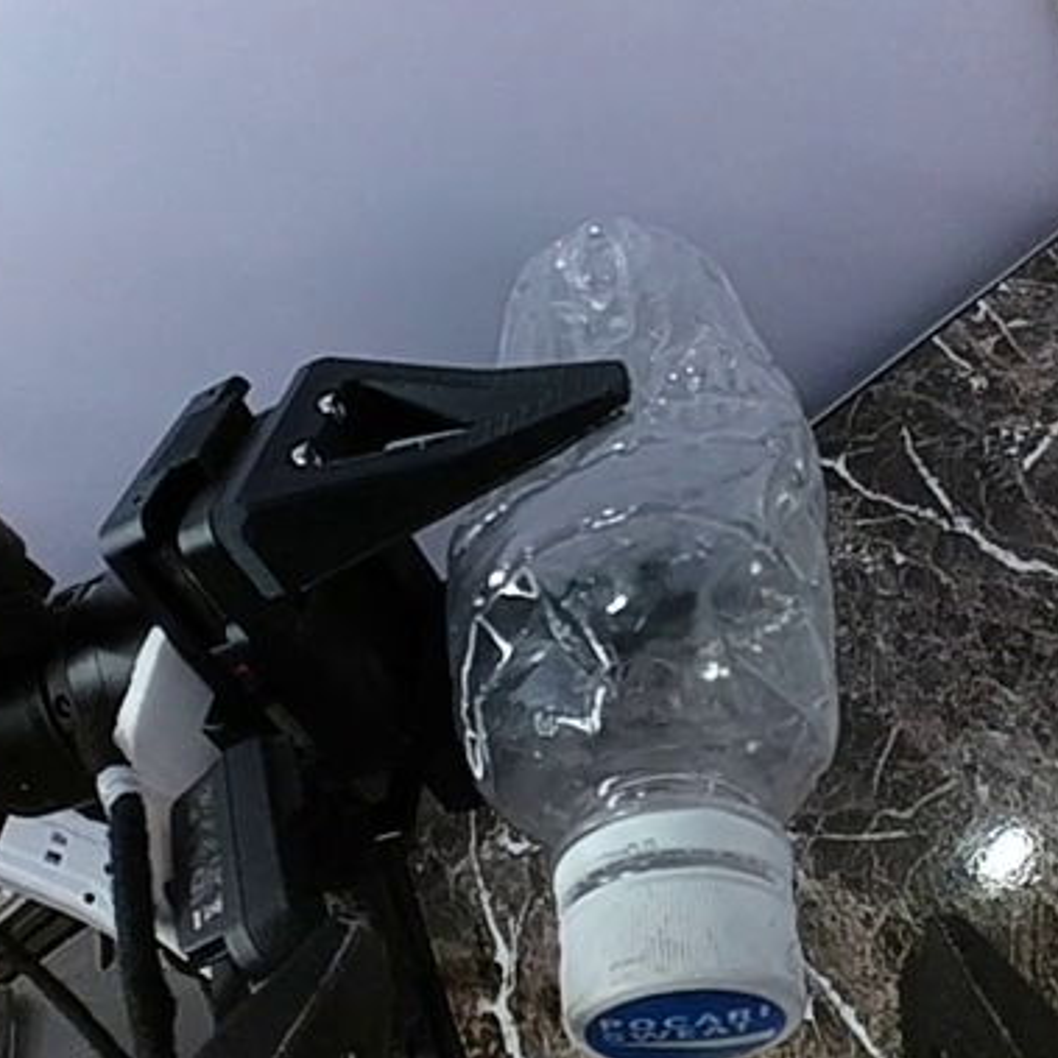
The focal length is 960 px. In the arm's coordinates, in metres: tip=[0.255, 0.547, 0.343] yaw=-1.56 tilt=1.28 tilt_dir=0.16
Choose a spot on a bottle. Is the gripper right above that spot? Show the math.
Bottle: pixel (637, 584)
Spot straight below the gripper: (671, 979)
Gap right in the image ≈ -0.005 m
Gap up in the image ≈ 0.062 m
Image right, in the arm's axes = (cos(yaw), sin(yaw)) = (cos(-1.56), sin(-1.56)) = (0.011, -1.000)
Image up, in the arm's axes = (-sin(yaw), cos(yaw)) = (1.000, 0.011)
Move = gap right × image right + gap up × image up = -0.005 × (0.011, -1.000) + 0.062 × (1.000, 0.011) = (0.062, 0.006) m
Goal = tip + move = (0.255, 0.547) + (0.062, 0.006) = (0.317, 0.553) m
Length of the move = √(0.062² + 0.006²) = 0.062 m
Lined up (within 0.02 m)? 0.062 ≥ 0.02, so no
